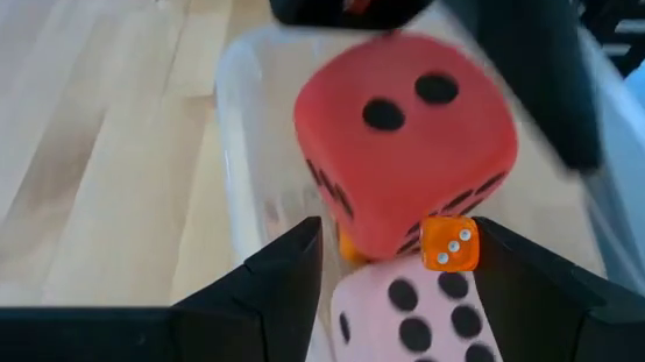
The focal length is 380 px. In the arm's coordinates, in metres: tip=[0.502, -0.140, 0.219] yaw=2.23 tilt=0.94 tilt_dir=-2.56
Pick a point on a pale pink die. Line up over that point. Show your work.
Pale pink die: at (411, 318)
Spot straight below the gripper: (359, 316)
Offset right in the picture ≈ 0.025 m
Offset up in the picture ≈ -0.003 m
Picture right, in the arm's axes = (cos(yaw), sin(yaw)) = (cos(2.23), sin(2.23)) = (-0.612, 0.790)
Picture up, in the arm's axes = (-sin(yaw), cos(yaw)) = (-0.790, -0.612)
Move = offset right × picture right + offset up × picture up = 0.025 × (-0.612, 0.790) + (-0.003) × (-0.790, -0.612) = (-0.013, 0.022) m
New position = tip + move = (0.502, -0.140) + (-0.013, 0.022) = (0.489, -0.118) m
Length of the move = √((-0.013)² + 0.022²) = 0.026 m
Lined up to begin with (within 0.02 m)? 0.026 ≥ 0.02, so no
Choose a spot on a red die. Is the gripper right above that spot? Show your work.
Red die: at (403, 140)
Spot straight below the gripper: (359, 316)
Offset right in the picture ≈ 0.010 m
Offset up in the picture ≈ 0.047 m
Picture right, in the arm's axes = (cos(yaw), sin(yaw)) = (cos(2.23), sin(2.23)) = (-0.612, 0.790)
Picture up, in the arm's axes = (-sin(yaw), cos(yaw)) = (-0.790, -0.612)
Move = offset right × picture right + offset up × picture up = 0.010 × (-0.612, 0.790) + 0.047 × (-0.790, -0.612) = (-0.043, -0.021) m
New position = tip + move = (0.502, -0.140) + (-0.043, -0.021) = (0.459, -0.161) m
Length of the move = √((-0.043)² + (-0.021)²) = 0.048 m
Lined up (within 0.02 m)? 0.048 ≥ 0.02, so no
